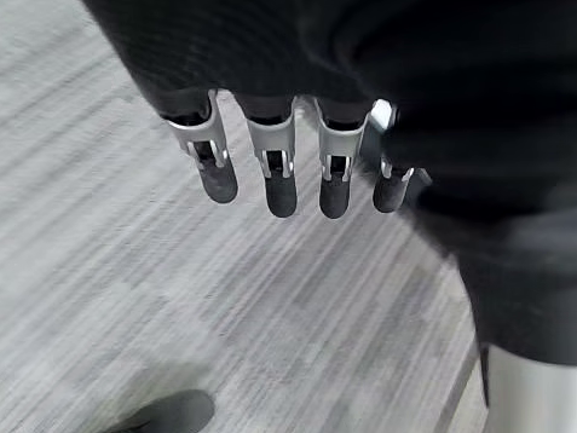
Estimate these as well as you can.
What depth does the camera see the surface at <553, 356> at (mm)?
60 mm.

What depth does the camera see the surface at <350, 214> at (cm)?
67.5 cm.

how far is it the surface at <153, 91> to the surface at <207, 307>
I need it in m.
0.485 m.

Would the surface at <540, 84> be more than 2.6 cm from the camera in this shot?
Yes.

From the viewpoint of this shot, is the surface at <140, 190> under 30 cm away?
No.

